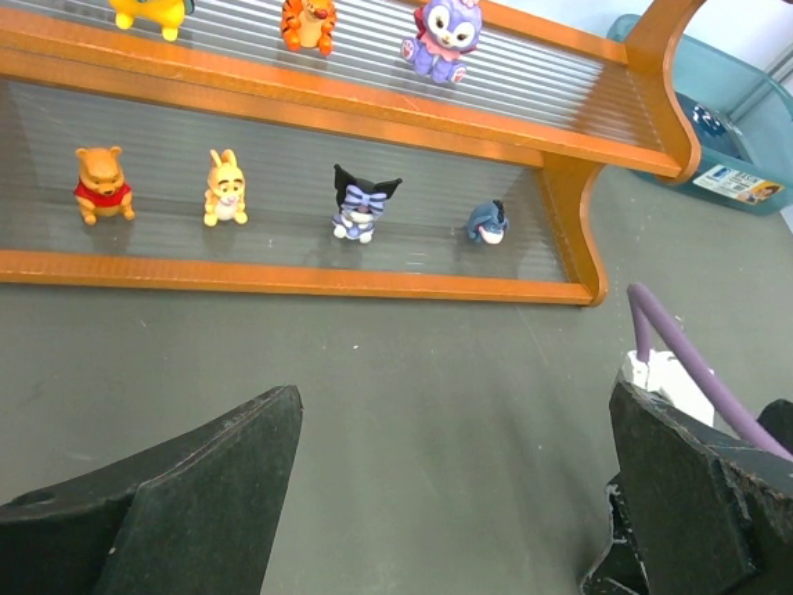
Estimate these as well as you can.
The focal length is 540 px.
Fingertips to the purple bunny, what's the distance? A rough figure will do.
Looks like 26cm.
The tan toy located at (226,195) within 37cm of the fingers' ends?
yes
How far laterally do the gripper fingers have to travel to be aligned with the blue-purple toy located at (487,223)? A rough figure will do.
Should be 3cm to the right.
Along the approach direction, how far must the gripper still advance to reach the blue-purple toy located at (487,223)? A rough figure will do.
Around 29cm forward.
